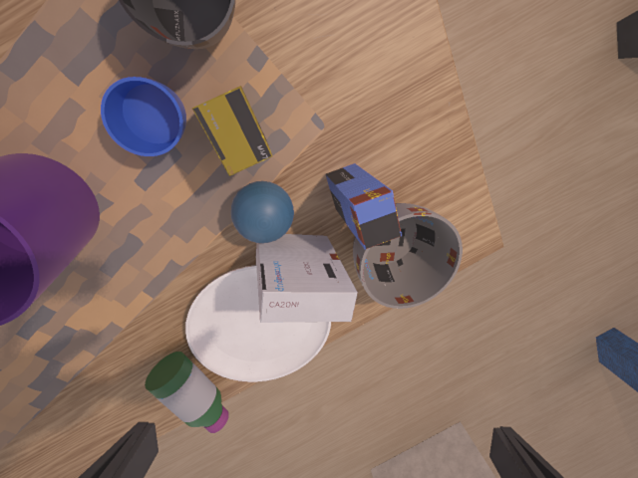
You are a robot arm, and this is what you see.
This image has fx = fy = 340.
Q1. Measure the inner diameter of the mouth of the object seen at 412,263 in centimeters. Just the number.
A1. 9.7

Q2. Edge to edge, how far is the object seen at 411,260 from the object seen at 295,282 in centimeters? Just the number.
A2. 1.8

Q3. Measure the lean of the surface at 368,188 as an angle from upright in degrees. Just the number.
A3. 0

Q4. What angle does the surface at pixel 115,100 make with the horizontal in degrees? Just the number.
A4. 86

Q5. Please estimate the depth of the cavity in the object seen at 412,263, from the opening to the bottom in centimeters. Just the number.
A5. 6.3

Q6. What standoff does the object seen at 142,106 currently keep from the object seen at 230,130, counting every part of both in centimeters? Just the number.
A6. 1.5

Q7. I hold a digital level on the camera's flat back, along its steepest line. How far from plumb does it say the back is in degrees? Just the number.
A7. 63

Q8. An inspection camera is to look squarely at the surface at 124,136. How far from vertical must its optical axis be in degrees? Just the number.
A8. 86

